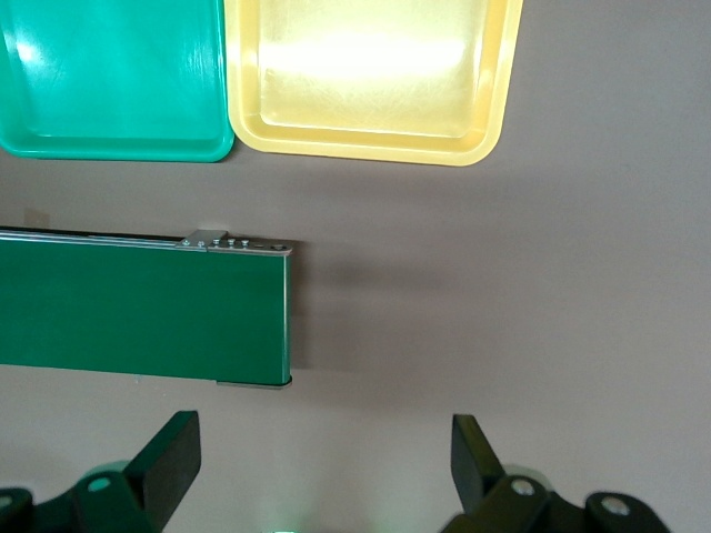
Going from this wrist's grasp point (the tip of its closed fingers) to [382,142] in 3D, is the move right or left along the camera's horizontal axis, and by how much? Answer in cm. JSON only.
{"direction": "right", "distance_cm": 3.5}

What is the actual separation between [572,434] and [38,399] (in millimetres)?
721

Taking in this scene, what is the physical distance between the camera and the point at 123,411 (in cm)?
58.2

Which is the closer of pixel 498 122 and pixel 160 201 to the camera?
pixel 498 122

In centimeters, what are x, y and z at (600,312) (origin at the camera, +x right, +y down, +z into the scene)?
(28.4, 5.2, 50.1)

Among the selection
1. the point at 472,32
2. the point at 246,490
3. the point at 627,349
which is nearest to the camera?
the point at 472,32

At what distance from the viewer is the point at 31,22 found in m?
0.422

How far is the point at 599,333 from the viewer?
51.0 centimetres

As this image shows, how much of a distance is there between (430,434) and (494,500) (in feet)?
1.653

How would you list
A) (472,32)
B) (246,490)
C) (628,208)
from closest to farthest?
(472,32)
(628,208)
(246,490)

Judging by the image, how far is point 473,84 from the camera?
0.423 m

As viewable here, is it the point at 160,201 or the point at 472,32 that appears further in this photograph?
the point at 160,201

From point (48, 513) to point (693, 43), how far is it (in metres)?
0.563

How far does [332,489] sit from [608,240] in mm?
488

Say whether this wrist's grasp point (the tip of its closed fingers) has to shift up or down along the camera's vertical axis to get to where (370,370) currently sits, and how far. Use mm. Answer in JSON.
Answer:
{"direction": "down", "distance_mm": 69}

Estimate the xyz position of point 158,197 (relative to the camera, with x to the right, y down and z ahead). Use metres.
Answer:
(-0.223, -0.080, 0.478)

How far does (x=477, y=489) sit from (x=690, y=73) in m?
0.481

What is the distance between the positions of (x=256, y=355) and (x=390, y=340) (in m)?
0.162

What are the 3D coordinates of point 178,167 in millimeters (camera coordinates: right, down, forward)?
(-196, -110, 466)

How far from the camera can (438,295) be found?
1.650 ft

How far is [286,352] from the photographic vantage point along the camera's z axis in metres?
0.467

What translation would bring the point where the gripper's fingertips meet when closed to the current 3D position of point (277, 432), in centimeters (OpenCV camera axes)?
(-9.9, 16.3, 41.8)

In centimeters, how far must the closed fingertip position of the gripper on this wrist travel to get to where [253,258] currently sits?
28.6

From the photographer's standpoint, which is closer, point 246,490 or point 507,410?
point 507,410

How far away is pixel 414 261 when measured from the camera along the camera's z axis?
49.0 cm

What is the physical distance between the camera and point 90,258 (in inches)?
16.96

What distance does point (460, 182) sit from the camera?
0.457 meters
